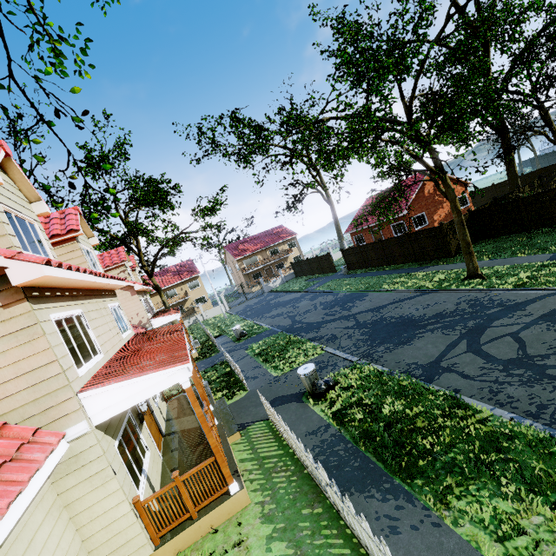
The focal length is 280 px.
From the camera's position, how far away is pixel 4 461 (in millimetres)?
3916

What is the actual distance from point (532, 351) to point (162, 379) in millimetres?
9560

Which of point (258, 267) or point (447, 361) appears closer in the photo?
point (447, 361)

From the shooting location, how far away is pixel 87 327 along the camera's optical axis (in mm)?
7320

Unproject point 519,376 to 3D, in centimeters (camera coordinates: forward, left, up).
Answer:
(695, -604, -246)

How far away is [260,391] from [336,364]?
332 centimetres

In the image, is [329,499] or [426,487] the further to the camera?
[329,499]

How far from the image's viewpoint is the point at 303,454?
611cm

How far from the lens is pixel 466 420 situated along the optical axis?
20.6ft

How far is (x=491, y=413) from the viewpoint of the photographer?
20.3 ft

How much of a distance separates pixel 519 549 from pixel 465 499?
88 cm

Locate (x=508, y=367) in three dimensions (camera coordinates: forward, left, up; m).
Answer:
(7.38, -6.12, -2.39)

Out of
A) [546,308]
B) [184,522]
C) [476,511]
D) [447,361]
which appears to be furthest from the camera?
[546,308]

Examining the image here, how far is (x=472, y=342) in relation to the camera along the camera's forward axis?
29.9 ft

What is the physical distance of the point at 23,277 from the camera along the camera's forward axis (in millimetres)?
4773

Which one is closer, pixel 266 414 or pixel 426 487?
pixel 426 487

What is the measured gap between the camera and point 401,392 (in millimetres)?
7938

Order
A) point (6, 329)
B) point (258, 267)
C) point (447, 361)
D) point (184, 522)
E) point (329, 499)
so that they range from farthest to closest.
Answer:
point (258, 267) > point (447, 361) > point (184, 522) > point (329, 499) > point (6, 329)

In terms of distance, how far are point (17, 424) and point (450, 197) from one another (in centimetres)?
1735

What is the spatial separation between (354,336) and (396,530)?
896 cm

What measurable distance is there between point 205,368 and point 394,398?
39.8 feet

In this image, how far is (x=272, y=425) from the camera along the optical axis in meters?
8.85

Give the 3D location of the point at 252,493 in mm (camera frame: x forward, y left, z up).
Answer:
(6492, 598, -5021)
